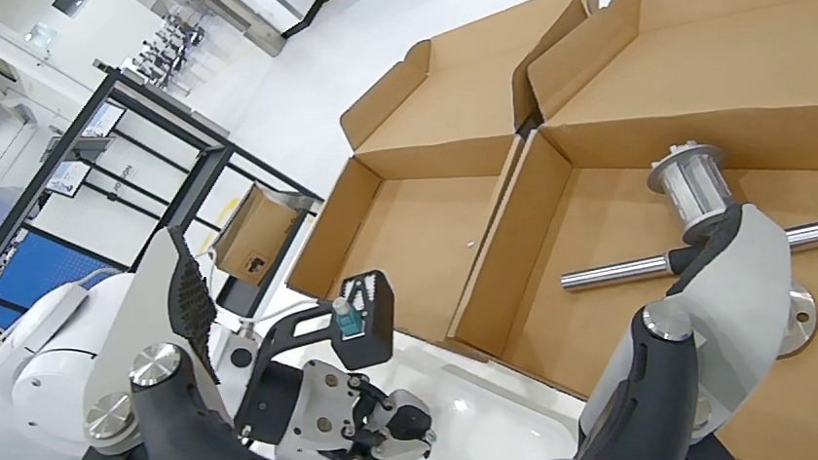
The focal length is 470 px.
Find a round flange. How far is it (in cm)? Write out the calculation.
Location: (801, 322)
Edge pixels: (795, 352), (807, 288)
Size in pixels = √((807 − 795)² + (352 − 288)²) = 65 px
Actual size ≈ 4.0 cm
Distance = focal length × actual size / size in pixels = 470 × 4.0 / 65 = 28.9 cm
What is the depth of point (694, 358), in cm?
7.6
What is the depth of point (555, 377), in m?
0.38
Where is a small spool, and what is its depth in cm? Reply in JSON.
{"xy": [689, 178], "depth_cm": 34.3}
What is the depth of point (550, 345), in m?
0.40
